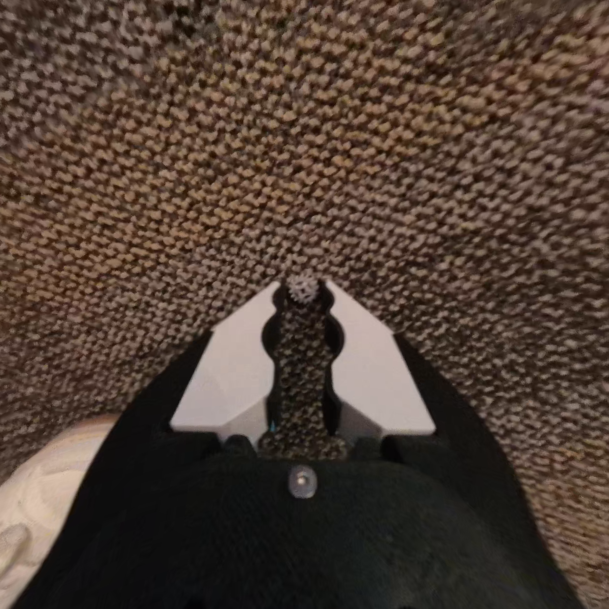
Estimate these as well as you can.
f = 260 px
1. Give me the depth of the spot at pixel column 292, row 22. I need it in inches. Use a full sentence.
The camera sees the spot at pixel column 292, row 22 at a depth of 4.8 inches.
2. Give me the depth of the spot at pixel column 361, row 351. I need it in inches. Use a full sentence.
The camera sees the spot at pixel column 361, row 351 at a depth of 3.4 inches.
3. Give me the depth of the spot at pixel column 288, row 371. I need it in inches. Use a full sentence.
The camera sees the spot at pixel column 288, row 371 at a depth of 6.9 inches.
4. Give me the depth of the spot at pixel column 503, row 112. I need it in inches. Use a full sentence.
The camera sees the spot at pixel column 503, row 112 at a depth of 4.8 inches.
